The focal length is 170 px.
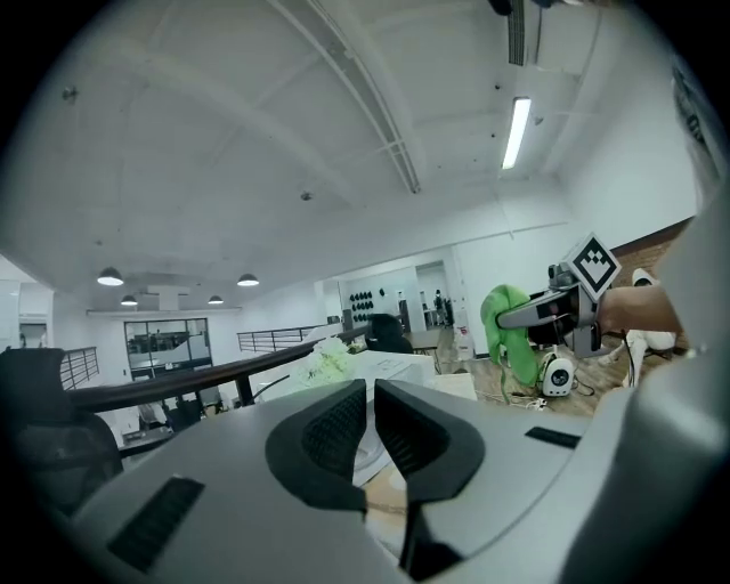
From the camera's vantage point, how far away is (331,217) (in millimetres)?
3903

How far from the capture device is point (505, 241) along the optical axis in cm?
267.2

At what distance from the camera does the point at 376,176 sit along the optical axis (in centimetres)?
285.4

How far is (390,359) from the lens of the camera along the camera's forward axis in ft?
1.77

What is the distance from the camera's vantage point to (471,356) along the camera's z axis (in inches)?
116.12

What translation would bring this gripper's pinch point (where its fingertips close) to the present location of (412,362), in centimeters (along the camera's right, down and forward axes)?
(12.5, 15.2, 37.0)

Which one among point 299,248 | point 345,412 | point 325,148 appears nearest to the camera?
point 345,412

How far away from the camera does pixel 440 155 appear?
7.731 feet

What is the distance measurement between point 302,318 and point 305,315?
0.443ft

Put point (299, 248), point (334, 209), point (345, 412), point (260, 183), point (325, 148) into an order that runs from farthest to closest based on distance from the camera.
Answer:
point (299, 248), point (334, 209), point (260, 183), point (325, 148), point (345, 412)

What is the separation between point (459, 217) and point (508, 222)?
38.36 inches

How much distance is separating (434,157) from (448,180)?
782 millimetres

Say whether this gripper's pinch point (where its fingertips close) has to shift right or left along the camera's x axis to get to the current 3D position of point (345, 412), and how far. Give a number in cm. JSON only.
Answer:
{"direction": "left", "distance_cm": 2.0}

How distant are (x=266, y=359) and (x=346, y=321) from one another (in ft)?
10.71

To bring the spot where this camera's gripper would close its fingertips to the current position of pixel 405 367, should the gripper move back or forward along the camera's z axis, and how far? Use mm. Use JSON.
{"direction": "forward", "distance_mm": 341}

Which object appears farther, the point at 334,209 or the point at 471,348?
the point at 334,209

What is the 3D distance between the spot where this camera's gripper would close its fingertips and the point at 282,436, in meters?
0.07

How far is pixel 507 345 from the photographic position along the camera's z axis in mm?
204

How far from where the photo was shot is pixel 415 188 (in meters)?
3.10

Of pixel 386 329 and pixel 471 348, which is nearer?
pixel 386 329

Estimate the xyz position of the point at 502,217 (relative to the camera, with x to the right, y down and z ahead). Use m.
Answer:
(2.590, -1.455, 2.649)

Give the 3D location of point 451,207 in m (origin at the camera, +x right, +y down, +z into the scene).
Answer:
(1.655, -1.704, 3.006)

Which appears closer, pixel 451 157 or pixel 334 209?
pixel 451 157

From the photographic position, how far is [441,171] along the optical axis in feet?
9.04

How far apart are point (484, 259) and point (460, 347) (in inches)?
70.21

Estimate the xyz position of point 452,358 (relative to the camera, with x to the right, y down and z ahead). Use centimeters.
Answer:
(173.0, 134.6, 318.2)

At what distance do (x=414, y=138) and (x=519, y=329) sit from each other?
2.91 m
